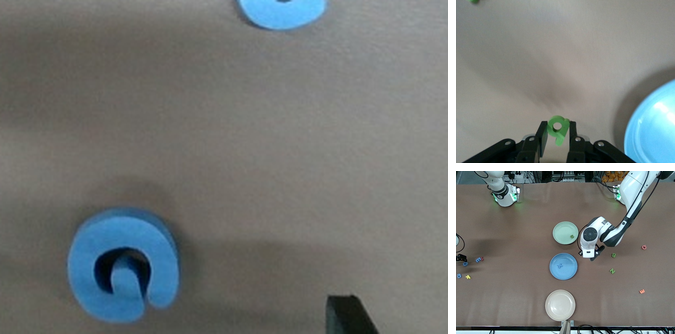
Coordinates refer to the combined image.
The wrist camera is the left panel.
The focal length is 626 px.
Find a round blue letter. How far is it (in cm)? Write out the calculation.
Position in the image: (125, 265)
Edge pixels: (66, 266), (179, 266)
Size in the image = 179 - 66 = 113 px
Real size ~ 3.2 cm
Distance from the camera = focal length * real size / size in the image = 626 * 3.2 / 113 = 17.7 cm
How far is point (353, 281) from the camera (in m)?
0.186
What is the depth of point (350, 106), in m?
0.179
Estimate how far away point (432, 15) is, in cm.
17.6
